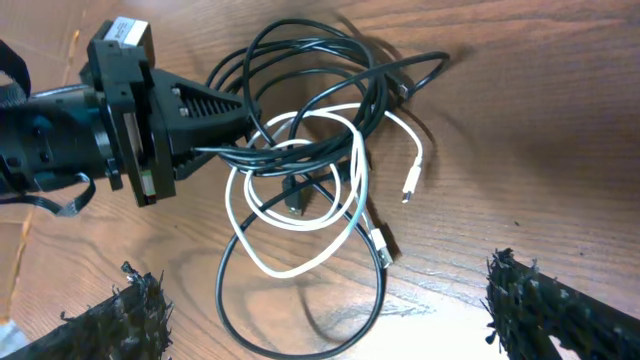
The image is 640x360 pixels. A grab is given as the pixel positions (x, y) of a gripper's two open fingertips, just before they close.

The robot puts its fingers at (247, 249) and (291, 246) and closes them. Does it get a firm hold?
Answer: Yes

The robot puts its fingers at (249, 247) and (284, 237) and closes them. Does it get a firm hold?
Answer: Yes

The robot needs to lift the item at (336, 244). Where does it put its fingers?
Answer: [[246, 232], [277, 213]]

